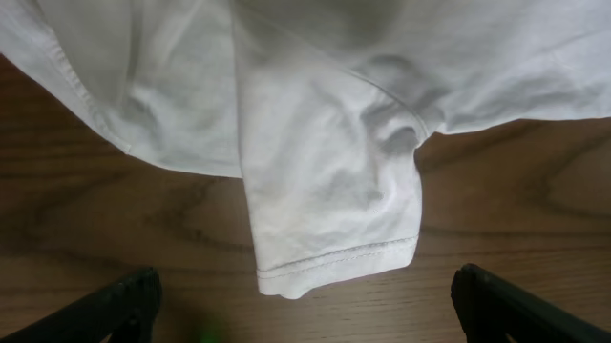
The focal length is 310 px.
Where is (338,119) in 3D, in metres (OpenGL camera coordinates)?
(0.015, 0.026, -0.152)

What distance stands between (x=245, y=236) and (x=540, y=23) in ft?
0.594

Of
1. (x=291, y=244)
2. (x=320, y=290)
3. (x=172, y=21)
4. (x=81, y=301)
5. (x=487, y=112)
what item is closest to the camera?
(x=81, y=301)

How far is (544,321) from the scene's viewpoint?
2.49 inches

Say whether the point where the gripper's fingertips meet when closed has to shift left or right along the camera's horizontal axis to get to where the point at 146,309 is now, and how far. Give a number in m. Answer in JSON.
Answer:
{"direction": "left", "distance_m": 0.044}

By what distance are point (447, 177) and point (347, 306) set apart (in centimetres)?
11.1

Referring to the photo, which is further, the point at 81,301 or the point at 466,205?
the point at 466,205

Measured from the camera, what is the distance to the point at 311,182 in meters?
0.164

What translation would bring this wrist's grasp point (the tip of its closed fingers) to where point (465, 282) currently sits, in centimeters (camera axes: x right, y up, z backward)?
(4.6, 0.2, 0.7)

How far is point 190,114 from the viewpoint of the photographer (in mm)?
148

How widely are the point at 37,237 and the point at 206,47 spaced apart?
0.492 ft

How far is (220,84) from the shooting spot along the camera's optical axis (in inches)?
5.59

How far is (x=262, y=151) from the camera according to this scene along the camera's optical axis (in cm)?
15.7

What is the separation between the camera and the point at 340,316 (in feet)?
0.716

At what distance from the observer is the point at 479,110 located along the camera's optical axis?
154mm

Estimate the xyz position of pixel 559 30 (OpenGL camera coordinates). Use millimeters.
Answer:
(114, 64, -138)

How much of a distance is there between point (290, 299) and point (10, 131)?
17.9 cm

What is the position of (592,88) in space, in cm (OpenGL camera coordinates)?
(14.0, 4.1, -15.1)

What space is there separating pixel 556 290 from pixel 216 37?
0.889 feet

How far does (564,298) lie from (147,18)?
0.311 m

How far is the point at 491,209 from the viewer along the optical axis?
0.182 m

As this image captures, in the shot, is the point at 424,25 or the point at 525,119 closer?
the point at 424,25

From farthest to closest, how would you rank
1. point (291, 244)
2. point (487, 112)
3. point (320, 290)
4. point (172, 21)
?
point (320, 290) → point (291, 244) → point (487, 112) → point (172, 21)

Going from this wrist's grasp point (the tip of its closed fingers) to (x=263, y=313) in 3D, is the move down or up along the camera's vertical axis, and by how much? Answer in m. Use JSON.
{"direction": "down", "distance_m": 0.064}

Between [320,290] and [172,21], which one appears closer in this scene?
[172,21]

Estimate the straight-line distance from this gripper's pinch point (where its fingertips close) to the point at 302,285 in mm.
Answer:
100

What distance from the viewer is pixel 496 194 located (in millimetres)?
177
